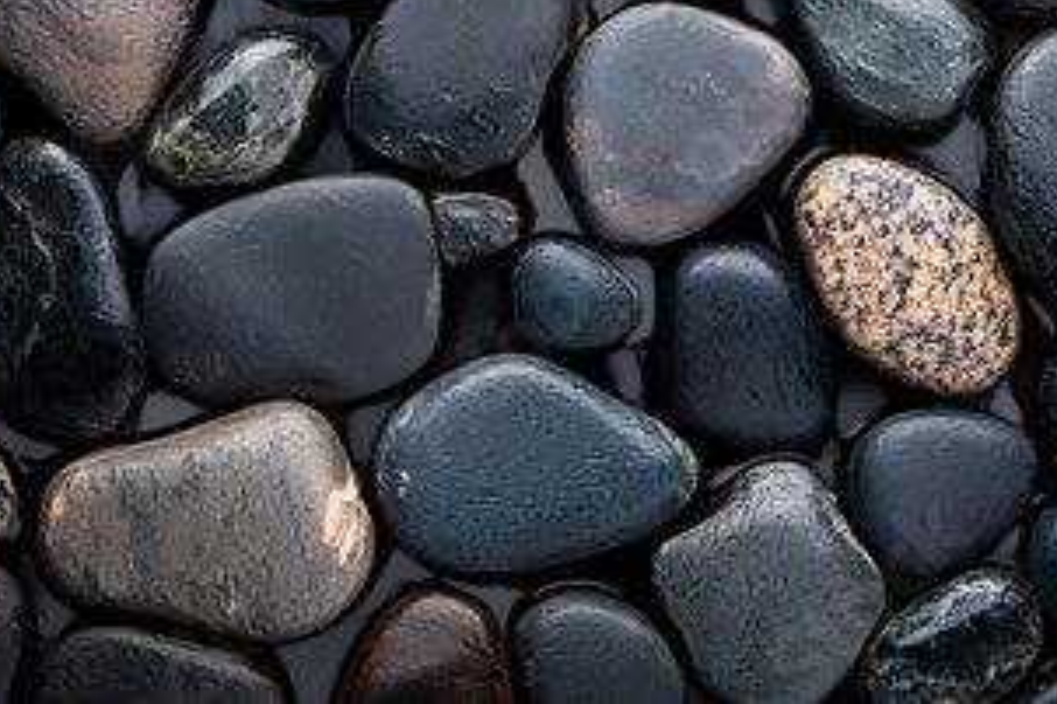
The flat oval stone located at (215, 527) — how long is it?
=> About 5.6cm.
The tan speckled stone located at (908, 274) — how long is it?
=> About 4.8cm.
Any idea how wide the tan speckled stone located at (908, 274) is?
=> About 3.1cm.
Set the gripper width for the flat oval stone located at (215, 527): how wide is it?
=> About 3.7cm.
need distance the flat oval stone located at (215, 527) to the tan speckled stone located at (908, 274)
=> About 12.7cm.
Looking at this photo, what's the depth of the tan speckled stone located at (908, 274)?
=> About 44.6cm.
